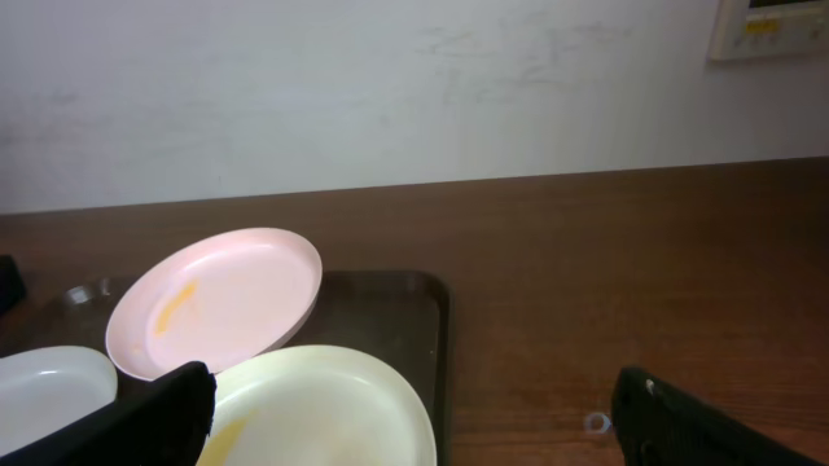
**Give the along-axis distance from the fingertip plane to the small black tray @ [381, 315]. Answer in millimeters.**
Around 235mm

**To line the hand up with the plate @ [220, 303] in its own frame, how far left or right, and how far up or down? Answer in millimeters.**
Left: 181mm; down: 155mm

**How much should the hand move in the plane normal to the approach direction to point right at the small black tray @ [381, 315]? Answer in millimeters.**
Left: 27mm; down: 150mm

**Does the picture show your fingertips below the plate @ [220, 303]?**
Yes

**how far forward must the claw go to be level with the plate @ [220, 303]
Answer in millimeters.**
Around 258mm

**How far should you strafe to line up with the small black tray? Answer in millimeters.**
Left: 27mm

